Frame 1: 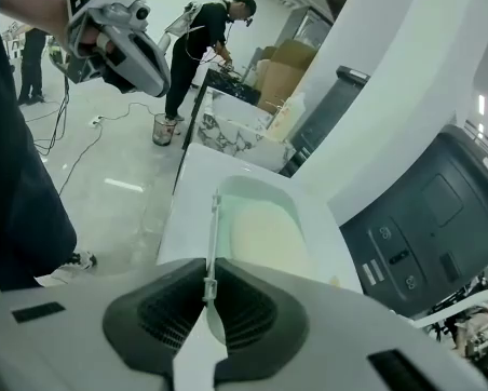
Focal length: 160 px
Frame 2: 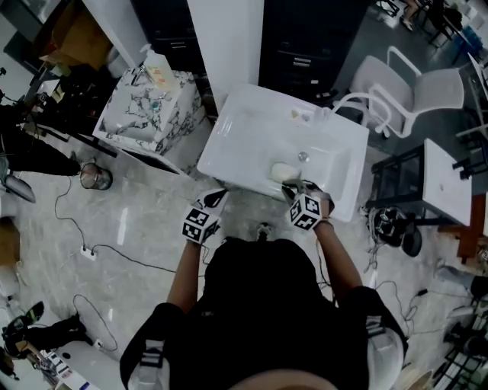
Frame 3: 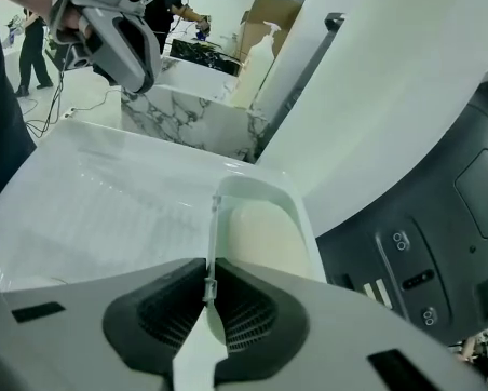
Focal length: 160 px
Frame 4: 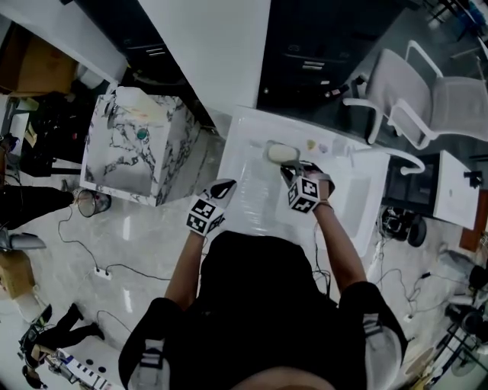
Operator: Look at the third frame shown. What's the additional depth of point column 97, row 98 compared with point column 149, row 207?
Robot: Roughly 98.6 cm.
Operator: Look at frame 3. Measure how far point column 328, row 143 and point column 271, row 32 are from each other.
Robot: ~42.1 cm
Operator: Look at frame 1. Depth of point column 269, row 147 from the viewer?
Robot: Depth: 71.8 cm.
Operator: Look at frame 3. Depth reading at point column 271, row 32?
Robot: 37.2 cm from the camera.
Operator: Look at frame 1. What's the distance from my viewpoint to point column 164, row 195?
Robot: Looks like 115.3 cm.
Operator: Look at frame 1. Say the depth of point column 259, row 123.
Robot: Roughly 93.2 cm from the viewpoint.
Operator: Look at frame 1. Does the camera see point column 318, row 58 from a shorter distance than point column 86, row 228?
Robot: no
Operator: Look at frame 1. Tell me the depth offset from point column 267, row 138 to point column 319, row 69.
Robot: It's 34.3 cm farther away.
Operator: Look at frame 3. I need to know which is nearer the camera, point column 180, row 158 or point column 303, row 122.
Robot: That would be point column 180, row 158.
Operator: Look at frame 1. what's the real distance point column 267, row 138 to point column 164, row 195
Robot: Roughly 88.5 cm in a straight line.
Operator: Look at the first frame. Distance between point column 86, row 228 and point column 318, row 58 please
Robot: About 199.7 cm.
